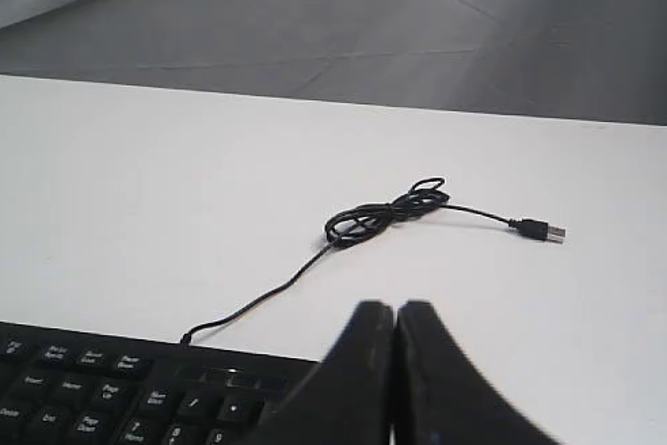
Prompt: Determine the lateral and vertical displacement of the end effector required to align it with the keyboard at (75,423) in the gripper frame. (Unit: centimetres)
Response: 14.1 cm to the left and 13.1 cm down

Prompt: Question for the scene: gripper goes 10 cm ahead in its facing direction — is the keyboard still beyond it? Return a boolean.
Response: True

